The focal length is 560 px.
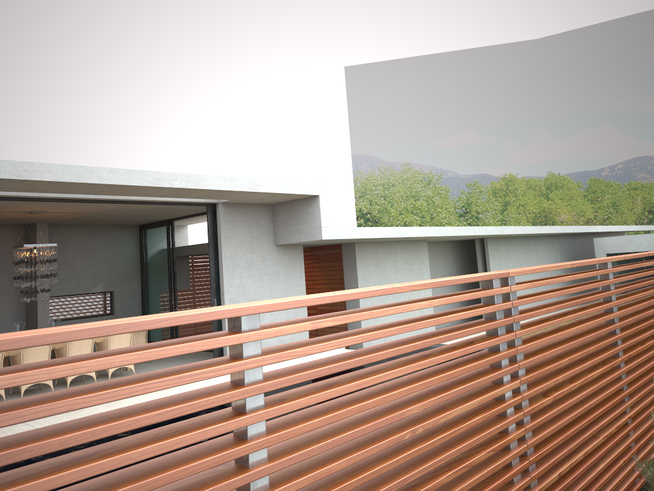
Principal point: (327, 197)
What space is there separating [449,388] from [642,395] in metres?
2.83

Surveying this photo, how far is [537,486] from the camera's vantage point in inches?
124

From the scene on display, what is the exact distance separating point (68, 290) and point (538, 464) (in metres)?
13.1

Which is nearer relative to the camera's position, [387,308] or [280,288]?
[387,308]

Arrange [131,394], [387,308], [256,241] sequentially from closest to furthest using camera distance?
1. [131,394]
2. [387,308]
3. [256,241]

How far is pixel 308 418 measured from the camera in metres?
2.03

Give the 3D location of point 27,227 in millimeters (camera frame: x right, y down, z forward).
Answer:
(-7067, 687, 13302)

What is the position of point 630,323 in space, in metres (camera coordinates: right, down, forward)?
(2.47, 1.02, 4.61)

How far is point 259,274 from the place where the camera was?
1219 centimetres

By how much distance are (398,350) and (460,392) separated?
0.52 metres

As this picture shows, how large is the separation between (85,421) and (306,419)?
2.57 ft

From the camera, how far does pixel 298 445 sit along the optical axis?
2.01m

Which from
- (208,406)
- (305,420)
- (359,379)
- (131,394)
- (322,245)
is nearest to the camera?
(131,394)

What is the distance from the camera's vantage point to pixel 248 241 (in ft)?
39.7

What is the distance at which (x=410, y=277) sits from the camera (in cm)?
1611

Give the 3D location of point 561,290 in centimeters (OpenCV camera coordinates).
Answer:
(155, 61, 374)

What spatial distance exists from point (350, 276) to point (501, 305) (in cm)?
1165

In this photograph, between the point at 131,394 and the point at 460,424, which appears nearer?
the point at 131,394

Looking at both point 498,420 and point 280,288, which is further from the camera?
point 280,288

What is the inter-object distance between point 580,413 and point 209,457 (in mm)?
2883

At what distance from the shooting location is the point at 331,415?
2.06 metres

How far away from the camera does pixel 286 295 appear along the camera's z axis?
12655 mm

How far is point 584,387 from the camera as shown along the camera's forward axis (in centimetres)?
391
